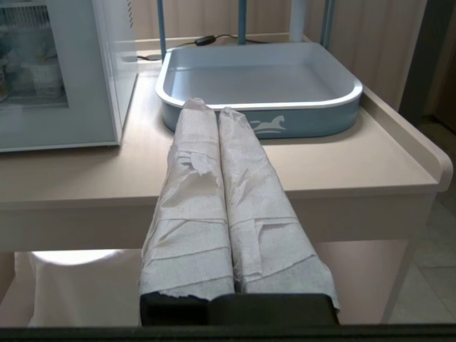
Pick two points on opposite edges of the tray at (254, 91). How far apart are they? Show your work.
Actual span ~ 32.9 cm
Edge pixels: (158, 96), (362, 87)
Apparent span = sqrt((362 - 158)**2 + (96 - 87)**2) = 204 px
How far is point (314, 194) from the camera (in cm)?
45.8
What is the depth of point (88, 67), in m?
0.49
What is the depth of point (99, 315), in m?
0.73
